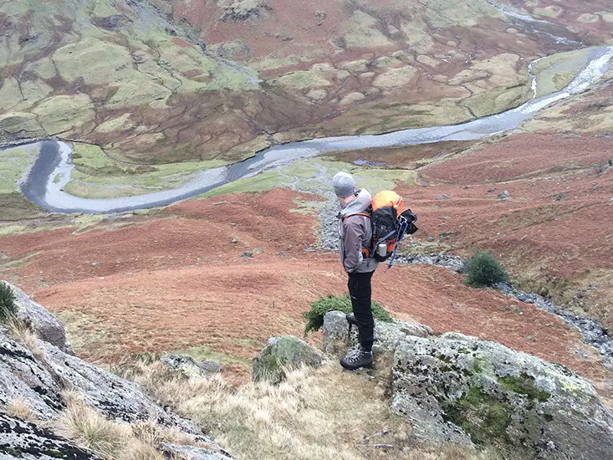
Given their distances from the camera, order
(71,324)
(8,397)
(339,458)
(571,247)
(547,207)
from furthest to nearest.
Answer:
(547,207)
(571,247)
(71,324)
(339,458)
(8,397)

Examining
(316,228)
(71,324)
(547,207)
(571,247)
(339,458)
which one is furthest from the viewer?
(316,228)

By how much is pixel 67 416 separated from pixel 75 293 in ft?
56.7

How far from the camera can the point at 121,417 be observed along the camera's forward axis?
642 centimetres

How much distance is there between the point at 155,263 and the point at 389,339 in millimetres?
29339

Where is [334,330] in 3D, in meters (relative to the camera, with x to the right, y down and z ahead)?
(0.76, 2.73, 11.48)

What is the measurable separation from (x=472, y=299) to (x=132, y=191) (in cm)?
6770

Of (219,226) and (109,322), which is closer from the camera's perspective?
(109,322)

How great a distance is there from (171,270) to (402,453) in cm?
2580

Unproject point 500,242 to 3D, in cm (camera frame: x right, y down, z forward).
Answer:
(1353, 85, 3006)

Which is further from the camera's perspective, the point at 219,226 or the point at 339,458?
the point at 219,226

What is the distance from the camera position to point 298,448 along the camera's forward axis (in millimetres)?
7218

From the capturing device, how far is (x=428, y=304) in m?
24.7

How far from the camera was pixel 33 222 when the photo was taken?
63.5 metres

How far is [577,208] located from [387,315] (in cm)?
2515

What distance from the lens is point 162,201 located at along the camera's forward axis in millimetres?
72000

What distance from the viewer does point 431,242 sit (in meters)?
34.2

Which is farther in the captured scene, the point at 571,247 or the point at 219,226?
the point at 219,226

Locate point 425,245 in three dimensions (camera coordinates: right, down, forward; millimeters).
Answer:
(9452, 1239, 34126)

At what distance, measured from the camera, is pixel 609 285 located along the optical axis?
23196 millimetres

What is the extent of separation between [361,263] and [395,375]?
2.47 metres

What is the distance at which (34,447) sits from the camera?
387 centimetres

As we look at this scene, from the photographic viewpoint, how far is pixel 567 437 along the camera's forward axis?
721 centimetres
